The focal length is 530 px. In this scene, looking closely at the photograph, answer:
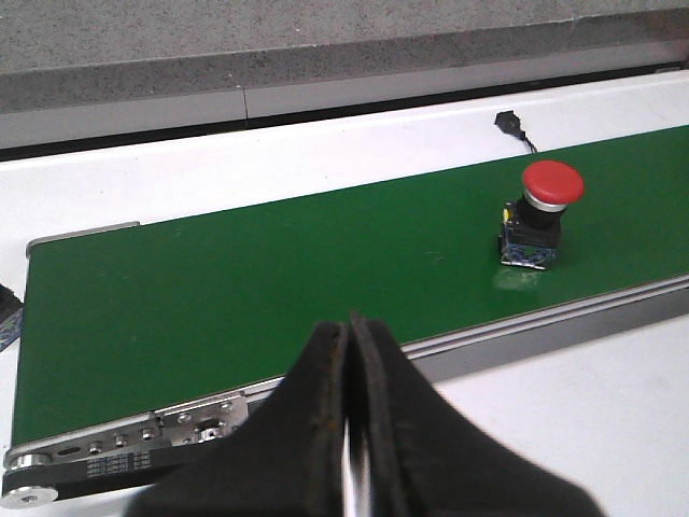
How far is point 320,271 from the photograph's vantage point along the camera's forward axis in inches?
15.07

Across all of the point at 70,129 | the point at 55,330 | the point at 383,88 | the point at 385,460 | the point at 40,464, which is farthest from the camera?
the point at 383,88

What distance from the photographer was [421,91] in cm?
62.6

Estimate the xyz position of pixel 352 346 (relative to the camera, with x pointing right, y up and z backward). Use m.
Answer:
(0.001, -0.021, -0.103)

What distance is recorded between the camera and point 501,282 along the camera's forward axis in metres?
0.384

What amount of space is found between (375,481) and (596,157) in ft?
1.554

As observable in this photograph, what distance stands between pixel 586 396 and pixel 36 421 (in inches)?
14.78

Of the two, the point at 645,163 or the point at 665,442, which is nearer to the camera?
the point at 665,442

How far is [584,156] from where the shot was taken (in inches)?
18.94

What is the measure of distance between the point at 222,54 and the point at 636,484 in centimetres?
49.4

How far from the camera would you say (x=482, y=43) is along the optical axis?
1.904 ft

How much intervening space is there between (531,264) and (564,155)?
0.145m

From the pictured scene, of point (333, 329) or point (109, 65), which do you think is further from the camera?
point (109, 65)

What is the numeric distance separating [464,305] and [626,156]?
238 mm

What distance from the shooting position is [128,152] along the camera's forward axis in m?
0.557

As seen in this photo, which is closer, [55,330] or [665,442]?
[55,330]

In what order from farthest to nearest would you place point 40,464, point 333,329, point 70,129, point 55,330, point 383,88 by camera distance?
point 383,88 → point 70,129 → point 55,330 → point 40,464 → point 333,329

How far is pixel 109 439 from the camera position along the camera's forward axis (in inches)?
11.96

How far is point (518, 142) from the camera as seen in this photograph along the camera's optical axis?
59.8 cm

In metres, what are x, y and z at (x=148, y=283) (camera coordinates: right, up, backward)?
(-0.136, -0.032, -0.368)

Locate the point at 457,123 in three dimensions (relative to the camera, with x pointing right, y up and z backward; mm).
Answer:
(129, 132, -617)

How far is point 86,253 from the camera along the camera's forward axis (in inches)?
15.04

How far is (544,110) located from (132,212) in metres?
0.477
